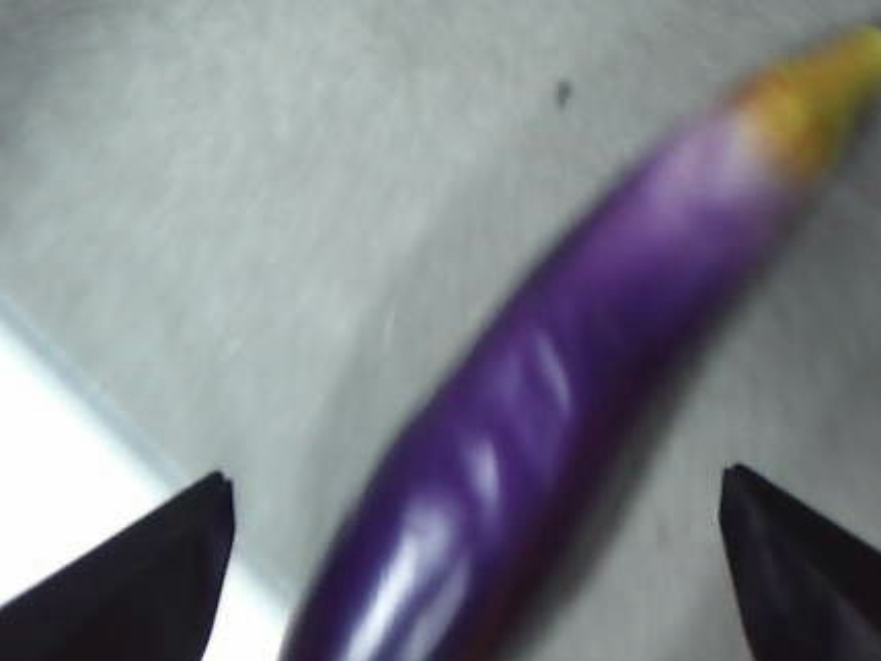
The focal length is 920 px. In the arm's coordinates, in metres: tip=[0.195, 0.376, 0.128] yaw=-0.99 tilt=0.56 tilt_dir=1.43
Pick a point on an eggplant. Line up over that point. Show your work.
Eggplant: pixel (573, 405)
Going straight down, the gripper lands at: (653, 408)
Error right in the image ≈ -0.013 m
Error up in the image ≈ 0.002 m
Image right, in the arm's axes = (cos(yaw), sin(yaw)) = (cos(-0.99), sin(-0.99)) = (0.549, -0.836)
Image up, in the arm's axes = (-sin(yaw), cos(yaw)) = (0.836, 0.549)
Move = error right · image right + error up · image up = -0.013 · (0.549, -0.836) + 0.002 · (0.836, 0.549) = (-0.005, 0.012) m
Target = tip + move = (0.195, 0.376) + (-0.005, 0.012) = (0.190, 0.388) m
Length of the move = √((-0.005)² + 0.012²) = 0.013 m
Already lined up (within 0.02 m)? 0.013 < 0.02, so yes
